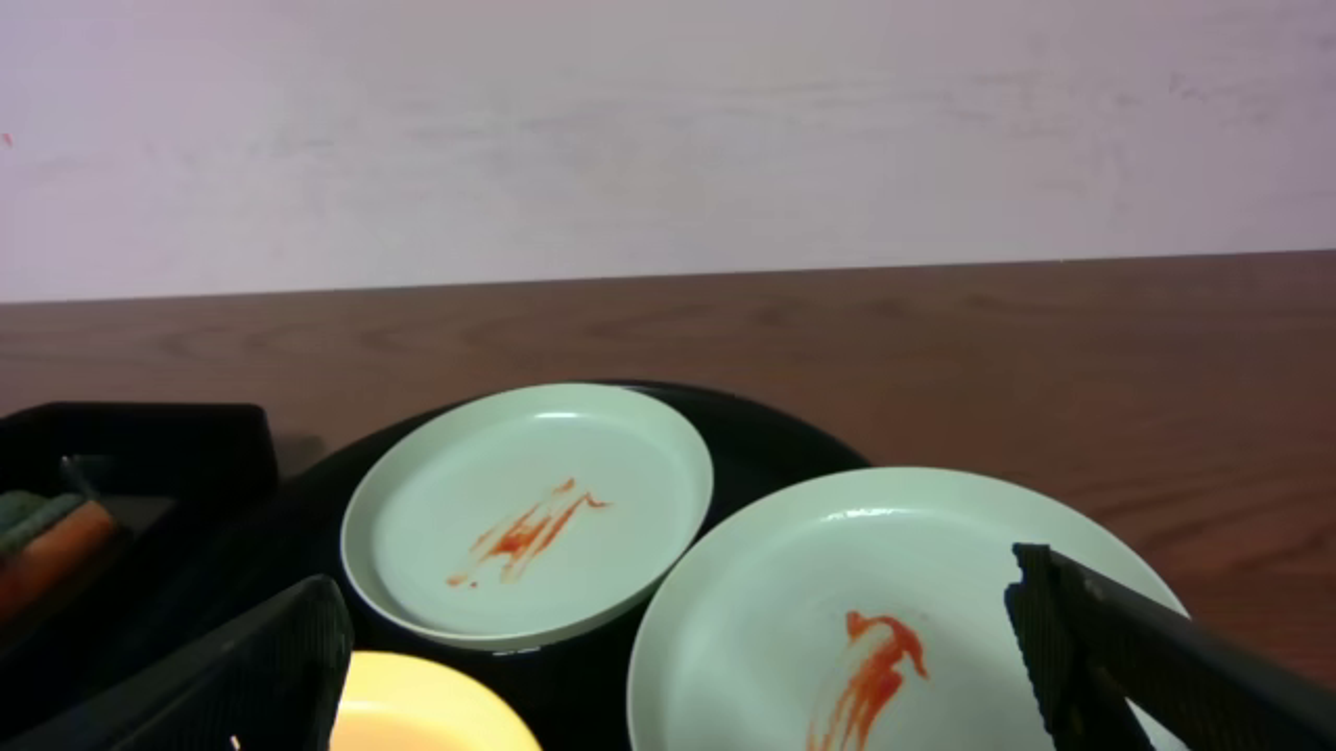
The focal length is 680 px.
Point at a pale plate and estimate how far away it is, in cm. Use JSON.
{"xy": [577, 455], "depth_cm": 39.3}
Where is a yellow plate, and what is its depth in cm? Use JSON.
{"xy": [414, 708], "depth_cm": 25.6}
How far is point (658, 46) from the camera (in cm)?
54.6
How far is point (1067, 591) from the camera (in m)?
0.08
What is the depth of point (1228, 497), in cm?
34.0
